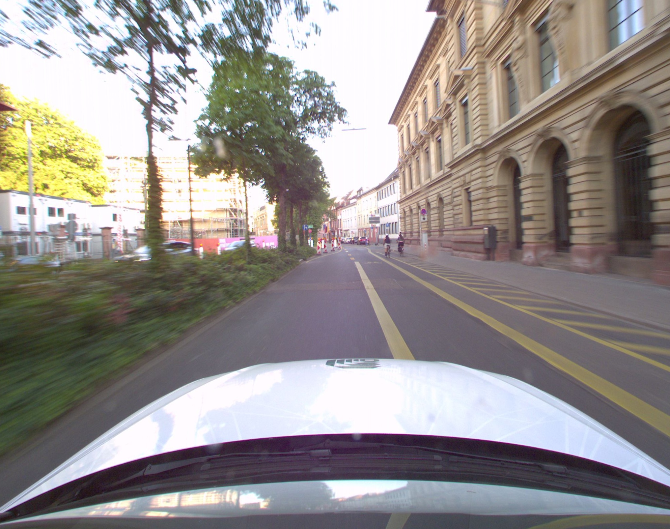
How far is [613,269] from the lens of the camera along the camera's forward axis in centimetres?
947

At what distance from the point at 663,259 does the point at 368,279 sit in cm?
770

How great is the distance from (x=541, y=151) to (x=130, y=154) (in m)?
13.2

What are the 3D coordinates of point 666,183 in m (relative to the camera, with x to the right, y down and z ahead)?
(7.70, -1.86, 7.12)

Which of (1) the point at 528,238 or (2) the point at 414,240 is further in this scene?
(2) the point at 414,240

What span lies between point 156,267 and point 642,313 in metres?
8.72

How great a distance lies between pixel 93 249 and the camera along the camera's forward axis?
32959 millimetres

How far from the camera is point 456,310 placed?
659 centimetres

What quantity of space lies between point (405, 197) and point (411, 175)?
2.46 meters

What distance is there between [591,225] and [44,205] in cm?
3397

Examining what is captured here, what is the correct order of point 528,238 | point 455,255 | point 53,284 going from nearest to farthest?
point 53,284, point 528,238, point 455,255

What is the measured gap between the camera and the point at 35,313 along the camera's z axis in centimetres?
330

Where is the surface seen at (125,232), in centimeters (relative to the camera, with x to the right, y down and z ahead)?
(-2080, -325, 3347)

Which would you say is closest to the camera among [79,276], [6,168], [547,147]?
[6,168]

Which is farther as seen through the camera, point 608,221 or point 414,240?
point 414,240

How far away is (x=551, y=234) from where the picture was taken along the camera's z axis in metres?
12.3

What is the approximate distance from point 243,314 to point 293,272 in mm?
7772

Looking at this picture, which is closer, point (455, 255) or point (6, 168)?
point (6, 168)

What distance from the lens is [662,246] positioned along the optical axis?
7435mm

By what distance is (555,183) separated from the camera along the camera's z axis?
1504 centimetres

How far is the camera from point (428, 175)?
1157 inches

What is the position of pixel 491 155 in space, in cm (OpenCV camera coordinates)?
(770, -531, 1535)

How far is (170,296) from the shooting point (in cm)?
560
